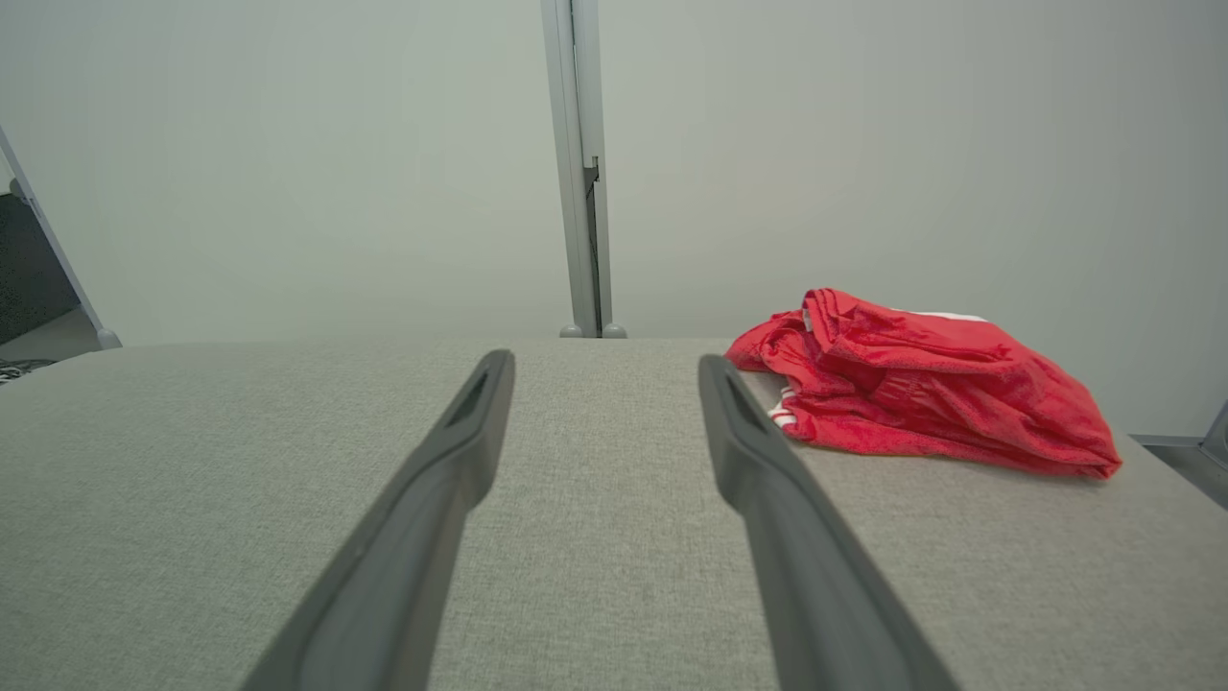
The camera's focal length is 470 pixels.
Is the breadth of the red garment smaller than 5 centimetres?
Nope.

